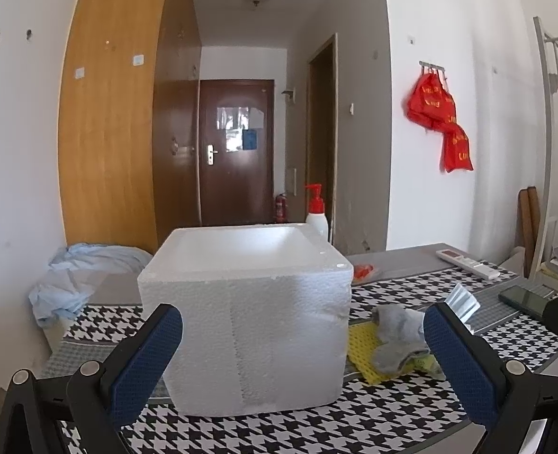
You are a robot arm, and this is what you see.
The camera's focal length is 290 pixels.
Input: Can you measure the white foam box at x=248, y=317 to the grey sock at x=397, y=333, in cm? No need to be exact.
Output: Looks like 23 cm.
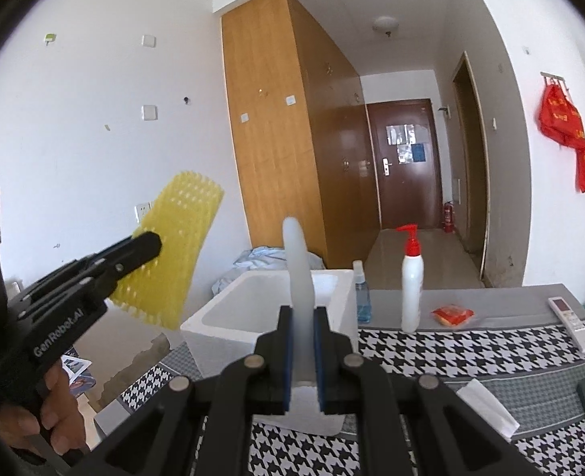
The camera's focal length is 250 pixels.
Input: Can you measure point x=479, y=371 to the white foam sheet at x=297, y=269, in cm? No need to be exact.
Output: Looks like 36 cm.
